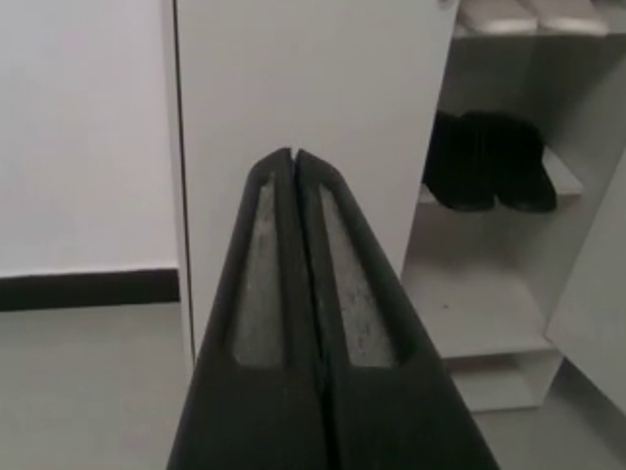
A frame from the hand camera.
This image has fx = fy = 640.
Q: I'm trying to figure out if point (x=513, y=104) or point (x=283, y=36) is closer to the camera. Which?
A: point (x=283, y=36)
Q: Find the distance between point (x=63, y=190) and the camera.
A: roughly 853 millimetres
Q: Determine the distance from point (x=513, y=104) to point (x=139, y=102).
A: roughly 513 millimetres
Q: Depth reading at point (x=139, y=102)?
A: roughly 795 millimetres
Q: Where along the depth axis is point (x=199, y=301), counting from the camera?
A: roughly 660 millimetres
